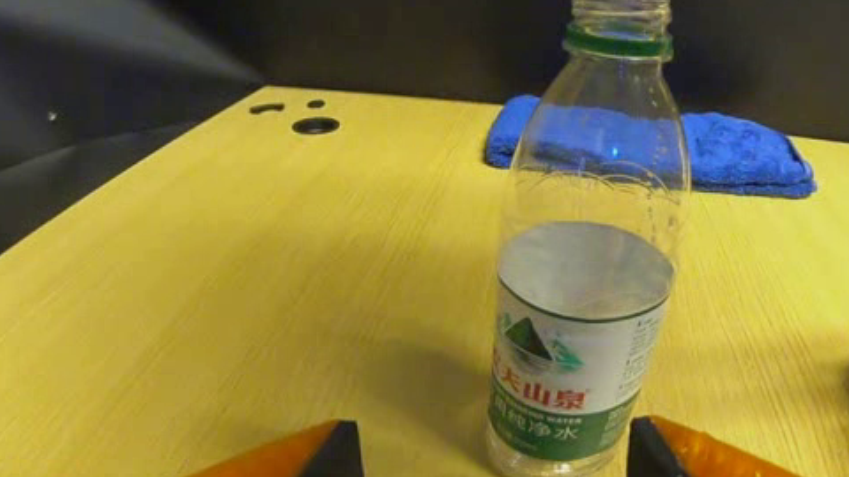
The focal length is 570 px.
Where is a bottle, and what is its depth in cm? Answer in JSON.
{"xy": [598, 168], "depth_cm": 15.6}
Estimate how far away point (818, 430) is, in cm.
24.9
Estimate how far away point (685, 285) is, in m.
0.377
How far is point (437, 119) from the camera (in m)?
0.626
